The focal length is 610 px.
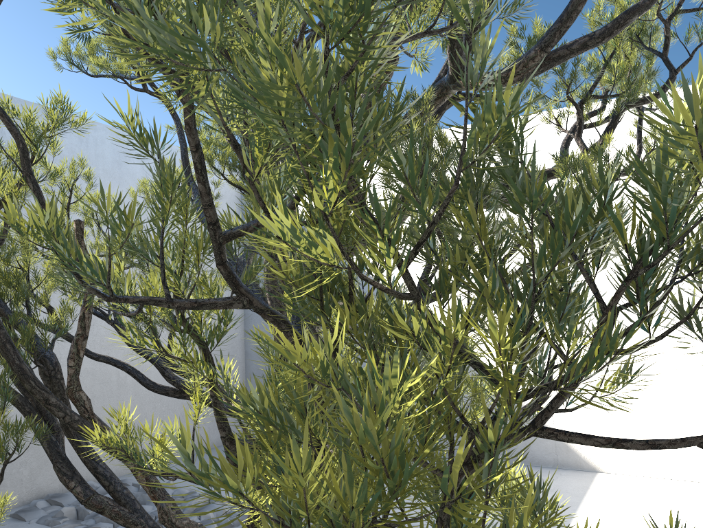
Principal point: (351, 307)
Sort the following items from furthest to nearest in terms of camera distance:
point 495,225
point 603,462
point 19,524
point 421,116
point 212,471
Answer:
point 603,462 → point 19,524 → point 421,116 → point 495,225 → point 212,471

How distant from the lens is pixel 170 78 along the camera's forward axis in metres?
0.26

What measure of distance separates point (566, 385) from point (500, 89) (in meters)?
0.15

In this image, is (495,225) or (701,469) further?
(701,469)

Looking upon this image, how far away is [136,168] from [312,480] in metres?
5.18

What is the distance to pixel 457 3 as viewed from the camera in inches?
30.8

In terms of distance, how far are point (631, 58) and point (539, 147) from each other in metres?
2.99

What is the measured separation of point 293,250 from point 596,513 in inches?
153

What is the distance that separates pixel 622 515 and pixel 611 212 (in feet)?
12.6

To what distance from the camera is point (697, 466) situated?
166 inches

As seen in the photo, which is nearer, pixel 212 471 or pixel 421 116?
pixel 212 471

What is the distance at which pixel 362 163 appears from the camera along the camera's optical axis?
9.4 inches

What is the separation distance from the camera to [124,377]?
4.84 metres

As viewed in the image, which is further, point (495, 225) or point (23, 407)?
point (23, 407)

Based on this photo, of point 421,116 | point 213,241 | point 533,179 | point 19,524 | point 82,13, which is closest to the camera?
point 533,179

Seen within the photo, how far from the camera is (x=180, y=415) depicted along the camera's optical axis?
5358 millimetres

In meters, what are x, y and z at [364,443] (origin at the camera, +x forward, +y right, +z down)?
(0.24, 0.01, 0.05)

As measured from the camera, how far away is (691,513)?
3.60 meters

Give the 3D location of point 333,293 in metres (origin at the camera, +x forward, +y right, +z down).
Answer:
(0.38, -0.01, -0.01)

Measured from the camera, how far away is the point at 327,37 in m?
0.24

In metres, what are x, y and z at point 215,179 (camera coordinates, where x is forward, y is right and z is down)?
(5.83, -1.30, -1.24)

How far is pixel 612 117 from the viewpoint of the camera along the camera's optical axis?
5.52 feet

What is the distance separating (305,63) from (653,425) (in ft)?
15.6
